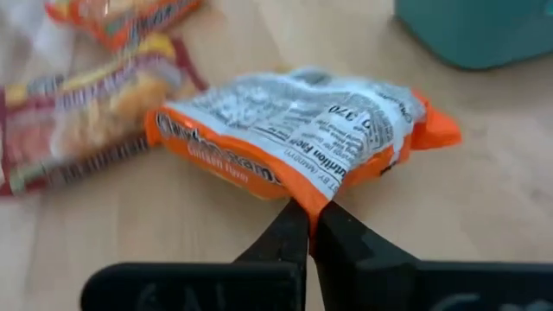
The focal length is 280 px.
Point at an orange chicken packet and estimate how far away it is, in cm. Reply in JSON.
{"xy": [298, 133], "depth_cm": 11.1}
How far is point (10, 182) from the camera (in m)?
0.160
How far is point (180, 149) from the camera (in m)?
0.142
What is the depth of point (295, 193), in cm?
9.1
